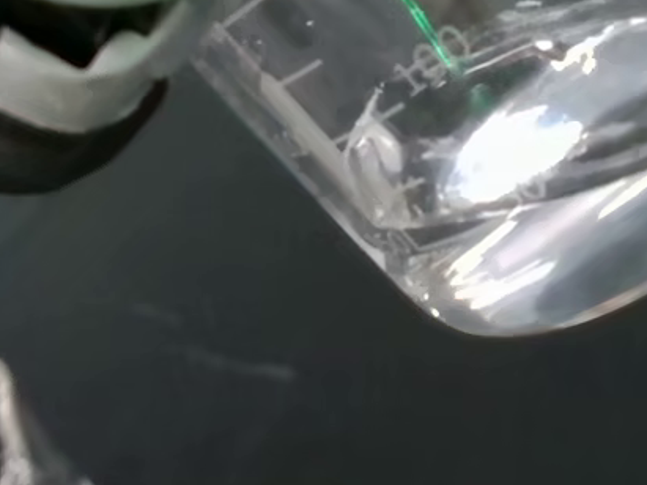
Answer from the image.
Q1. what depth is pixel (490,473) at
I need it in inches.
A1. Around 11.3 inches.

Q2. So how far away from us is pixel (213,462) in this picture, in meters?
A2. Around 0.333 meters.

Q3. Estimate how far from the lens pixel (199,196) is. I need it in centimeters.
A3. Around 50.4 centimeters.

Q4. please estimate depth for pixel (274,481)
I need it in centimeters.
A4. Around 31.6 centimeters.

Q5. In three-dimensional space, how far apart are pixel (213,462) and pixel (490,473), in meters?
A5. Around 0.099 meters.

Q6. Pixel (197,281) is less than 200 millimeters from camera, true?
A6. No.

